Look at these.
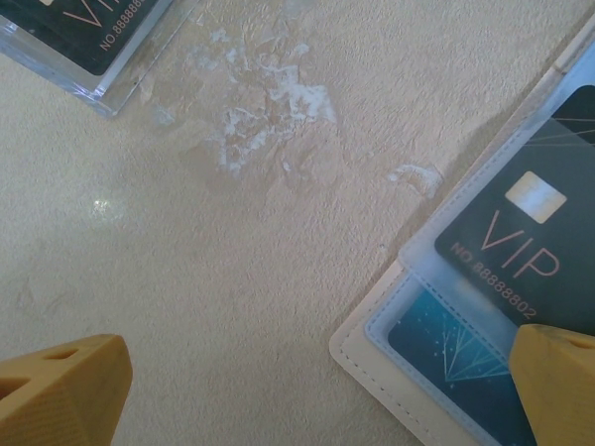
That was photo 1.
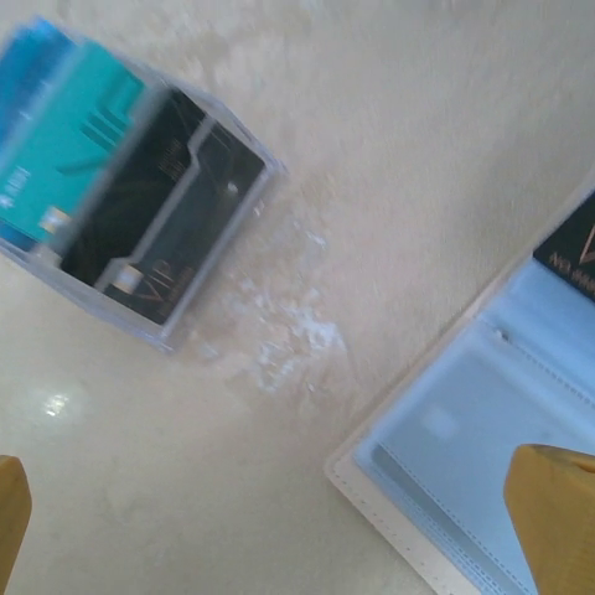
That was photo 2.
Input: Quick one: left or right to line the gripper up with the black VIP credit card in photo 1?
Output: right
